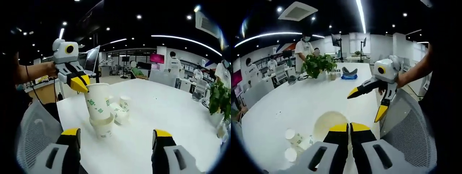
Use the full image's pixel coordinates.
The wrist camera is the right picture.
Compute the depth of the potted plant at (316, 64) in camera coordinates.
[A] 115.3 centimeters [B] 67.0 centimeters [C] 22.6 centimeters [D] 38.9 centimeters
B
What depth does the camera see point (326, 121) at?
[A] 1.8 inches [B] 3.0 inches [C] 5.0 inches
C
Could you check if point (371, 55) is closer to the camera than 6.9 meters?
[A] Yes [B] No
A
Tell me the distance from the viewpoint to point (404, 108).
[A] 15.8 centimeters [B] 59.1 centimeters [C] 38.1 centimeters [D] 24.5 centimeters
D
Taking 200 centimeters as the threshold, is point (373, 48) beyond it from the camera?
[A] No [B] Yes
B
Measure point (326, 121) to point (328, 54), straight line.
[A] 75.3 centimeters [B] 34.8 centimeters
A
